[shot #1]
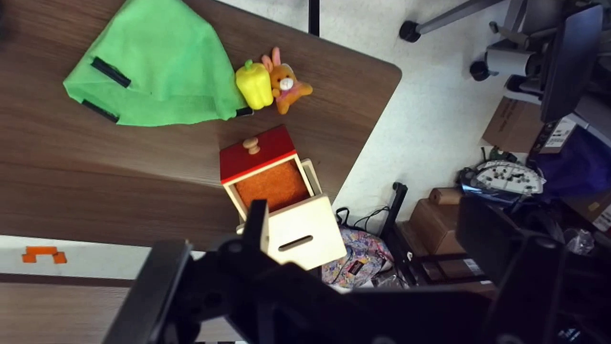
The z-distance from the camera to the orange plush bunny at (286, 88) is 48.0cm.
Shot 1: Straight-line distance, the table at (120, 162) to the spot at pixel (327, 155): 33.1cm.
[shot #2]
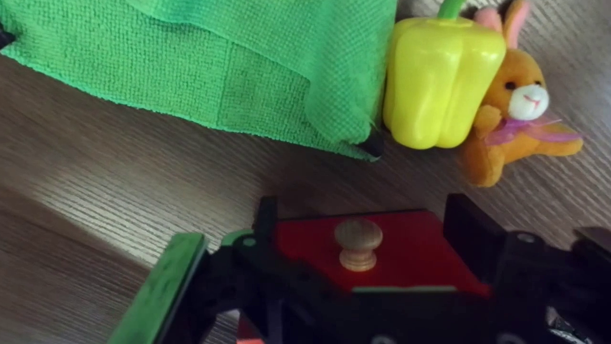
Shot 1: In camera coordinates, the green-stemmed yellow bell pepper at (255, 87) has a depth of 46.3cm.
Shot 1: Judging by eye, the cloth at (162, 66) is 45.0cm from the camera.
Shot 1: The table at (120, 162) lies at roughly 53.6cm from the camera.
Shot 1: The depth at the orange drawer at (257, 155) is 50.4cm.
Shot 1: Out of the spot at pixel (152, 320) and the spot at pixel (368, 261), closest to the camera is the spot at pixel (152, 320).
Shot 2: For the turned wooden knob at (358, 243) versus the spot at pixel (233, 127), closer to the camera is the turned wooden knob at (358, 243).
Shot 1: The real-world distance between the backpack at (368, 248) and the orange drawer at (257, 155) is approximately 119.0cm.
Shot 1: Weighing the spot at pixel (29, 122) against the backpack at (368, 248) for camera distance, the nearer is the spot at pixel (29, 122).
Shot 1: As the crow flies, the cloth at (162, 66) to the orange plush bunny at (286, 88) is 16.2cm.
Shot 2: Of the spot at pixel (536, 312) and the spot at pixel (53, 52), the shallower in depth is the spot at pixel (536, 312).
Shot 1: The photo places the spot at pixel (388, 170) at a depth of 153.3cm.
